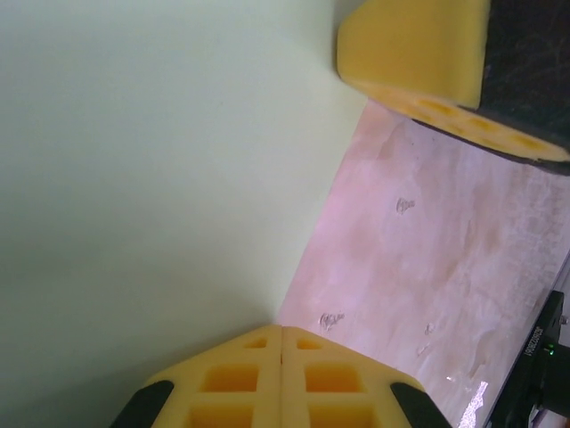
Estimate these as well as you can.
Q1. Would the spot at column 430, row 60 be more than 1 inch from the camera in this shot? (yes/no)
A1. Yes.

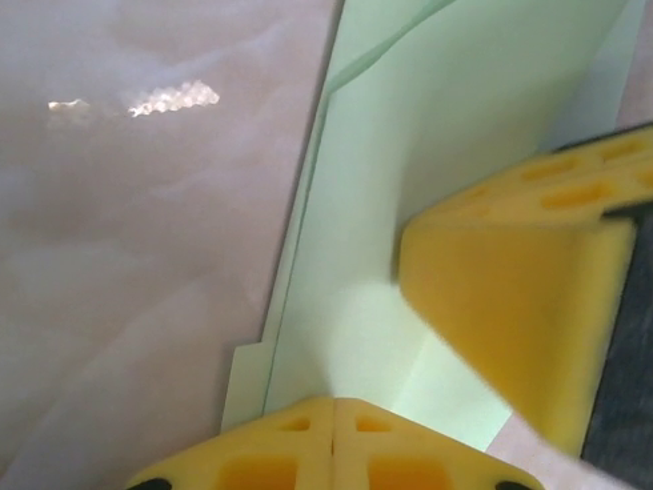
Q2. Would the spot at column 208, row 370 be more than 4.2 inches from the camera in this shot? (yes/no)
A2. No.

